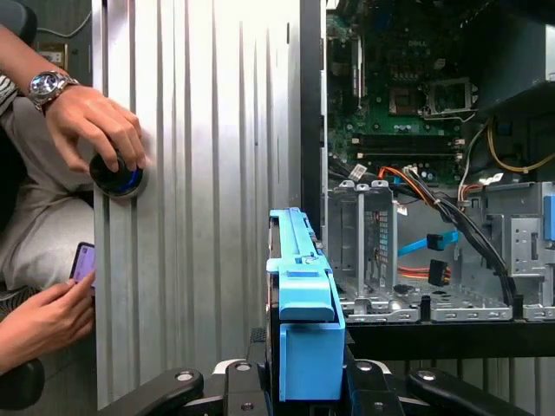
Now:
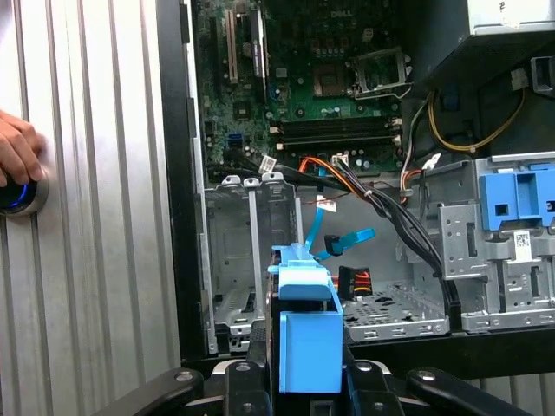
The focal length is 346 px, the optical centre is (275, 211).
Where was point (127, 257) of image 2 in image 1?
[213, 241]
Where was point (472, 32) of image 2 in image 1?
[547, 78]
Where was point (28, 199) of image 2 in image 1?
[134, 184]
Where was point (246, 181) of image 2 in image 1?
[359, 186]
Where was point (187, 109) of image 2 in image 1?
[319, 124]
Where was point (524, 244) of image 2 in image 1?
out of view
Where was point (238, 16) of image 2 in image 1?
[330, 39]
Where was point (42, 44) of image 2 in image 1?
[152, 48]
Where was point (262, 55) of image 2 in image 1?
[359, 78]
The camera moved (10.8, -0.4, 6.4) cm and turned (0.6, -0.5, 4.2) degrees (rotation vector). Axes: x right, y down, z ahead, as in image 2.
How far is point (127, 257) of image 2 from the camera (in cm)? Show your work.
Match in image 1: (213, 241)
Lens distortion: small
Without the rotation = (213, 241) rotated by (-0.6, 0.5, -4.2) degrees = (219, 249)
Shift in x = 219 - 127 = 92 px
Pixels from centre = 219 - 275 = -56 px
Depth = (focal length × move right - pixels from centre × move ahead) / shift = (346 × 10.8 - (-56) × 6.4) / 92 = (3736.8 - (-358.4)) / 92 = 4095.2 / 92 = 44.5 cm
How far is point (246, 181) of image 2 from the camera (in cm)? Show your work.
Match in image 1: (359, 186)
Lens distortion: small
Without the rotation = (359, 186) rotated by (-0.6, 0.5, -4.2) degrees = (360, 183)
Shift in x = 360 - 246 = 114 px
Pixels from centre = 360 - 275 = 85 px
Depth = (focal length × move right - pixels from centre × move ahead) / shift = (346 × 10.8 - 85 × 6.4) / 114 = (3736.8 - 544) / 114 = 3192.8 / 114 = 28.0 cm
